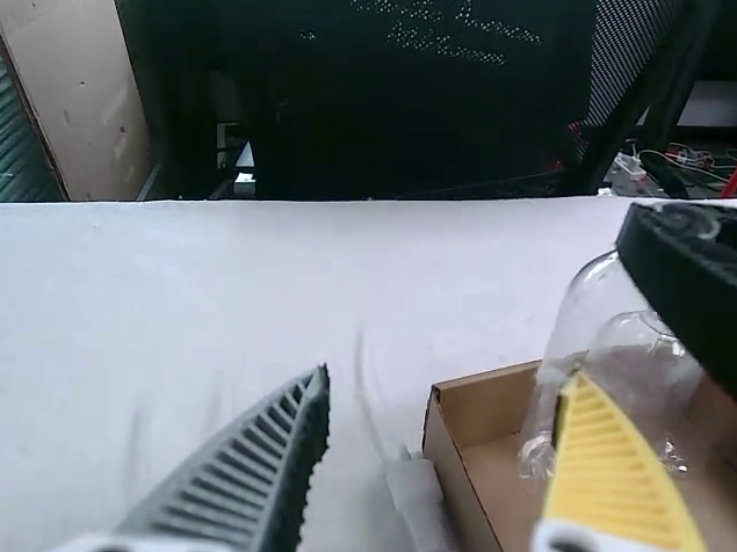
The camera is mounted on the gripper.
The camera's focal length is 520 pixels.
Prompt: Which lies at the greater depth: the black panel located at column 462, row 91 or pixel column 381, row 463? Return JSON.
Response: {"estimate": "black panel located at column 462, row 91"}

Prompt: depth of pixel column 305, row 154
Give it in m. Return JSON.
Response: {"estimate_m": 0.596}

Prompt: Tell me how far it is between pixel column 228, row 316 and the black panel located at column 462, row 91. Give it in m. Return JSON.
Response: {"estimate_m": 0.342}

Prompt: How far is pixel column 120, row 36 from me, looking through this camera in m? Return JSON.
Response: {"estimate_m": 1.012}

